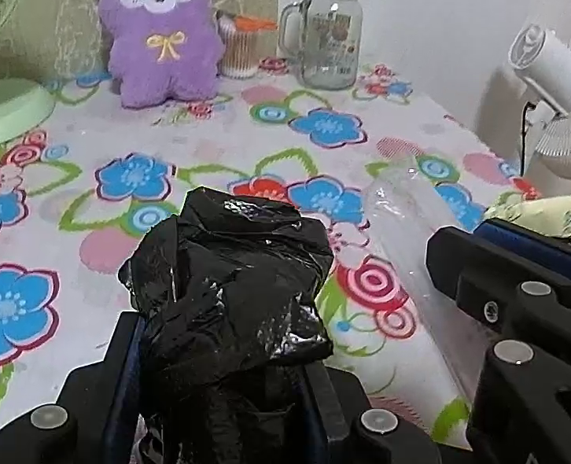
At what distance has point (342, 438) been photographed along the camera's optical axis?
7.6 centimetres

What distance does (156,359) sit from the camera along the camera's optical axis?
91mm

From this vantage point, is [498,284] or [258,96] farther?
[258,96]

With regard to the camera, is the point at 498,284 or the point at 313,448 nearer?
the point at 313,448

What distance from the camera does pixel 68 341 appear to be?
0.279m

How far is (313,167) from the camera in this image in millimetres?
456

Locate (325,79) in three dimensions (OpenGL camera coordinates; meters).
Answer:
(0.054, 0.192, -0.596)

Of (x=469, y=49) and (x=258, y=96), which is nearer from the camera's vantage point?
(x=258, y=96)

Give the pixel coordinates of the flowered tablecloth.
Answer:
[16,251]

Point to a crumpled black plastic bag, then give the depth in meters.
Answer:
(236,361), 0.085 meters

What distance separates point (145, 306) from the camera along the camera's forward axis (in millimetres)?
104

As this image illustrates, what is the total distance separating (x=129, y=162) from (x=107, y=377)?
38.8 cm

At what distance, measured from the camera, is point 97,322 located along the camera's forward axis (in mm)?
294

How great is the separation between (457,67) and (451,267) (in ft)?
2.655

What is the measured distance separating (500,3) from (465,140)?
0.439 metres

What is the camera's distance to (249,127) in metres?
0.512

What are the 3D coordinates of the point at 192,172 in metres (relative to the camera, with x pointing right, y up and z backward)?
(-0.085, 0.054, -0.437)

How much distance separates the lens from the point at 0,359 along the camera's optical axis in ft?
0.847

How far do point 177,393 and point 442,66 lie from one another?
85.6cm
